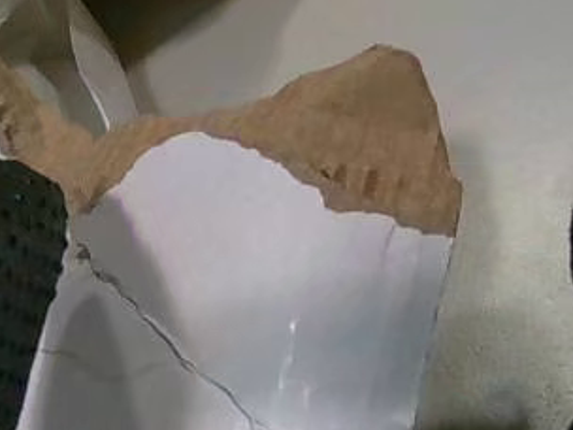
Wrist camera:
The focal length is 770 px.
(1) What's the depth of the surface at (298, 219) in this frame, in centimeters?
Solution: Approximately 10.5cm.
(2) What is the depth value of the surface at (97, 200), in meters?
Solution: Approximately 0.114m.
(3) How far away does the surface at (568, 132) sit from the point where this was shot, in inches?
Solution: Approximately 5.5in.
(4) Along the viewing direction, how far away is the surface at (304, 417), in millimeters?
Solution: Approximately 98mm.
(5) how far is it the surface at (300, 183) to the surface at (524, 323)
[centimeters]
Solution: Approximately 4.3cm.
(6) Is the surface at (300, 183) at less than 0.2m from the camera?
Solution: Yes.
